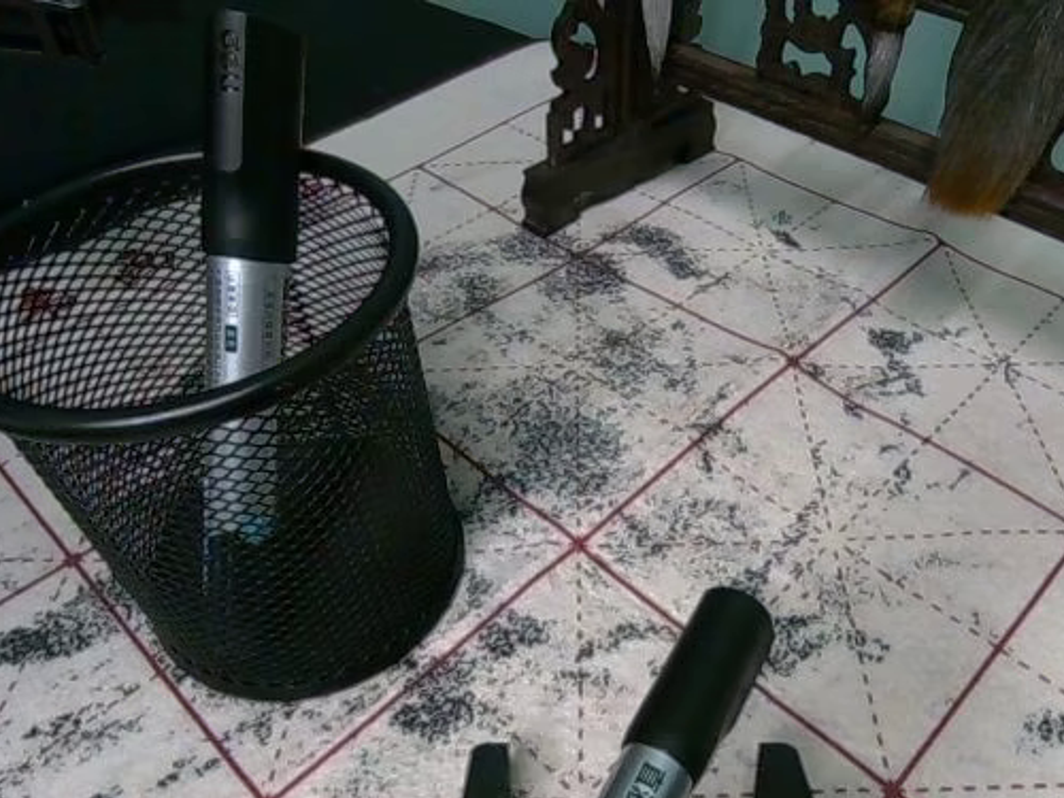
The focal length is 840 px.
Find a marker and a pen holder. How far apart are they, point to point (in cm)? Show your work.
Marker: at (652, 752), depth ≈ 17.9 cm
Pen holder: at (324, 558), depth ≈ 17.3 cm
Offset across the image ≈ 8.0 cm
Depth offset = 17.9 − 17.3 = 0.6 cm
Total distance = √(offset across the image² + depth offset²) = √(8.0² + 0.6²) = 8.0 cm
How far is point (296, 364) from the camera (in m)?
0.135
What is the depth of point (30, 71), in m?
0.423
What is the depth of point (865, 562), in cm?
22.8
